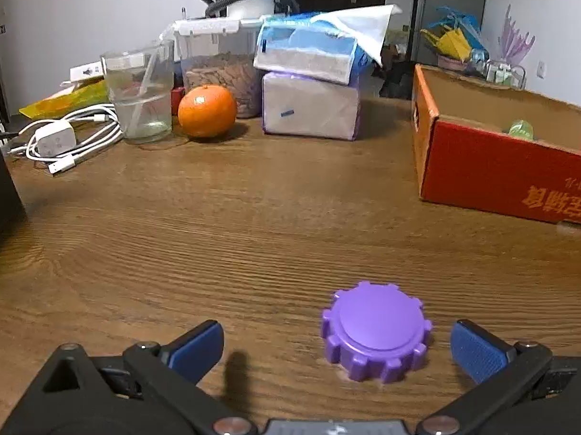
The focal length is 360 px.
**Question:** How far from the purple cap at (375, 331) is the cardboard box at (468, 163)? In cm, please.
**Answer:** about 16 cm

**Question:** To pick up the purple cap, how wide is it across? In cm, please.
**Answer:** about 5 cm

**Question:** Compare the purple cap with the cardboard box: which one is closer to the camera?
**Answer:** the purple cap

